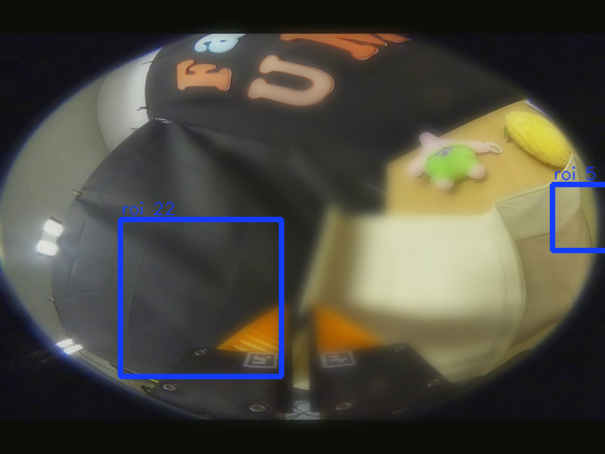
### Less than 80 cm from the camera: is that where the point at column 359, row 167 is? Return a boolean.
false

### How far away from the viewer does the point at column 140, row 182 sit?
approximately 64.7 cm

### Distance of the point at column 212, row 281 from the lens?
approximately 63.3 cm

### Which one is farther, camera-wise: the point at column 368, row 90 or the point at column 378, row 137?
the point at column 378, row 137

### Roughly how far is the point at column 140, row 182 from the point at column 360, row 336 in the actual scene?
approximately 93.8 cm

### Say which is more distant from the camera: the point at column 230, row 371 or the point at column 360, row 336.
the point at column 360, row 336

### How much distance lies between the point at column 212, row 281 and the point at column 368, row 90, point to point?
approximately 98.8 cm

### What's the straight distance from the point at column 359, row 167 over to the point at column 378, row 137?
approximately 25.7 cm

